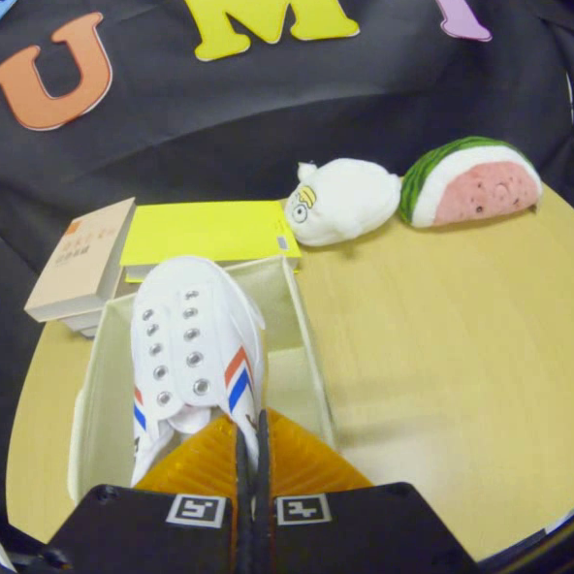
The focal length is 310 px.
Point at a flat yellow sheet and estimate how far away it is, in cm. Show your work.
Pixel: (207, 229)
Opposite edges: (125, 246), (287, 226)
Apparent span = √((287 − 125)² + (246 − 226)²) = 163 px
Actual span ≈ 25.2 cm
Distance = focal length × actual span ÷ apparent span = 310 × 25.2 ÷ 163 = 47.9 cm
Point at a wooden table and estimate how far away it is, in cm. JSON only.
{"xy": [497, 363], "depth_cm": 28.2}
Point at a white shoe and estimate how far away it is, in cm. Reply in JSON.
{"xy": [192, 352], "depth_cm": 14.8}
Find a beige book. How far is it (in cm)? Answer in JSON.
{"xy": [80, 261], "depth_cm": 42.2}
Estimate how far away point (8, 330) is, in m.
0.61
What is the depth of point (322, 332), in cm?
39.0
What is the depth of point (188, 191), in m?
0.68
